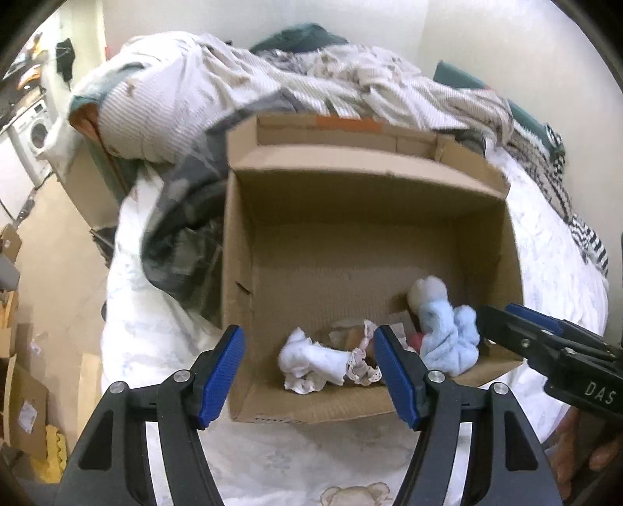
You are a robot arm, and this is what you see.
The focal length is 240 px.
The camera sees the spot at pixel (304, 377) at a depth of 19.5 cm.
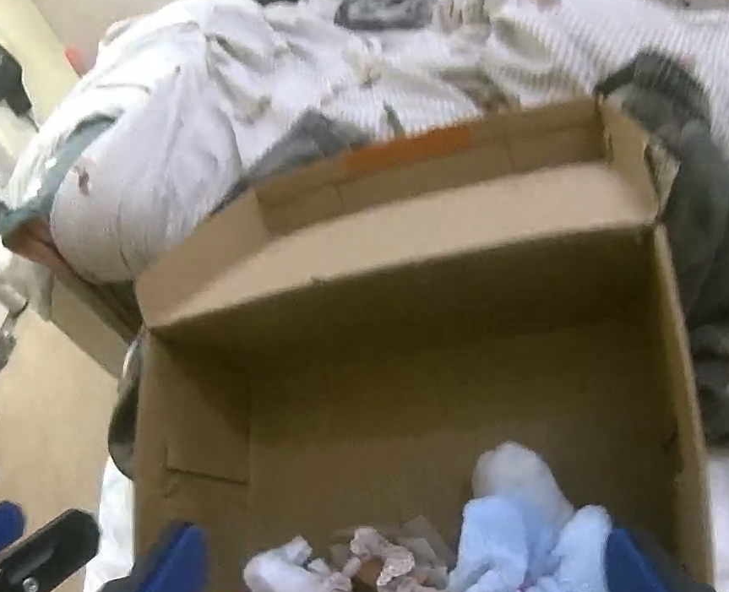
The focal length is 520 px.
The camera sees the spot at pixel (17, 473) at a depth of 144.9 cm.
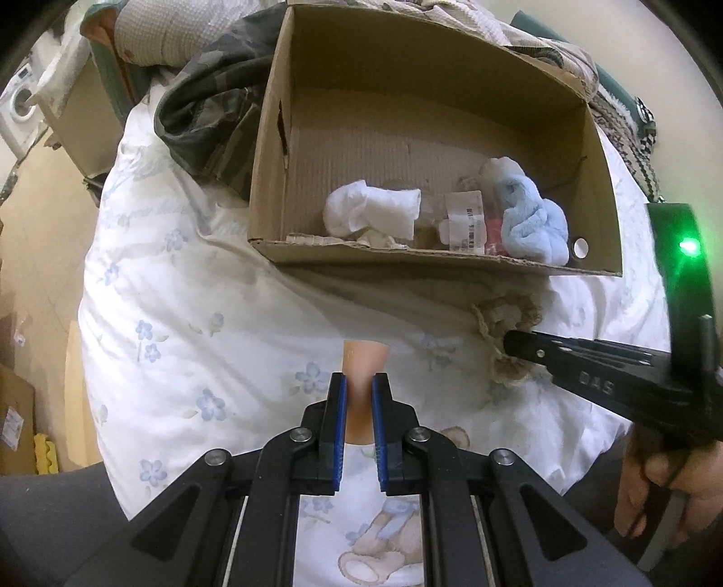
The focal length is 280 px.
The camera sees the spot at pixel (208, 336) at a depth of 16.8 cm.
